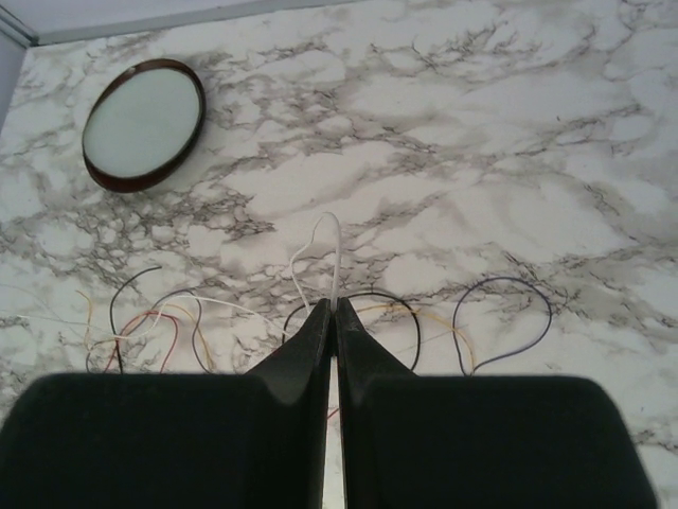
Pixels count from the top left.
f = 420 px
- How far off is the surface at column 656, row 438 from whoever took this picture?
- Roughly 346 mm
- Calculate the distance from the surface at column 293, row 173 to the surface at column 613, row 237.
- Roughly 349 mm
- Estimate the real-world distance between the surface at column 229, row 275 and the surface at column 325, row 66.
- Roughly 293 mm
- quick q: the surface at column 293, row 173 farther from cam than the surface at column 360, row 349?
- Yep
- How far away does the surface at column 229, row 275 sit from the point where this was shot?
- Roughly 504 mm
